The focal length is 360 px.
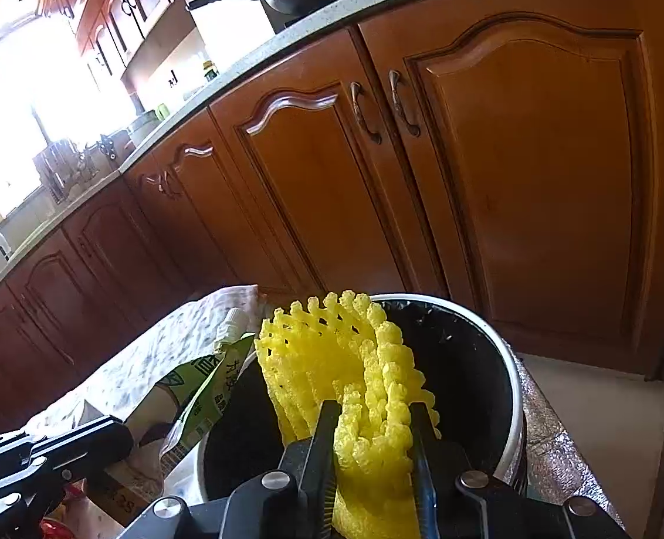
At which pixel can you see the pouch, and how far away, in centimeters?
(210, 390), 19.5 centimeters

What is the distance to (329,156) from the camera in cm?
62.7

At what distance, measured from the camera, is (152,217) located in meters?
1.36

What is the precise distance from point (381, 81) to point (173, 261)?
132.0 cm

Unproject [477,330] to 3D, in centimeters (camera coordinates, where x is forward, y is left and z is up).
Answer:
(19.4, -8.4, -3.4)

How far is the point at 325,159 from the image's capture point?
637mm

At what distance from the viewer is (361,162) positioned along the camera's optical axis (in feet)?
1.95

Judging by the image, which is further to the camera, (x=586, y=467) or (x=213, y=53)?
(x=213, y=53)

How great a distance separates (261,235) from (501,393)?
83.4 centimetres

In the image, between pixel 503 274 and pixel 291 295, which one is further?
pixel 291 295

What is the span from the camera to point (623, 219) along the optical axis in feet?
1.19

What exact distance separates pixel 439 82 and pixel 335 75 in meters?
0.17

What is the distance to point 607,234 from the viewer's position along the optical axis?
392 mm

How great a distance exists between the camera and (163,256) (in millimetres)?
1474

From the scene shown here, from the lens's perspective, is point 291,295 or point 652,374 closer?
point 652,374

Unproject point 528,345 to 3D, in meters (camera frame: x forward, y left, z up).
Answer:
(0.615, -0.382, -0.141)

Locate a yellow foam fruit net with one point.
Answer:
[351,362]

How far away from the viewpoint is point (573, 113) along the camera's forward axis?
0.34 meters

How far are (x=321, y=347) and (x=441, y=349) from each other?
0.12 meters
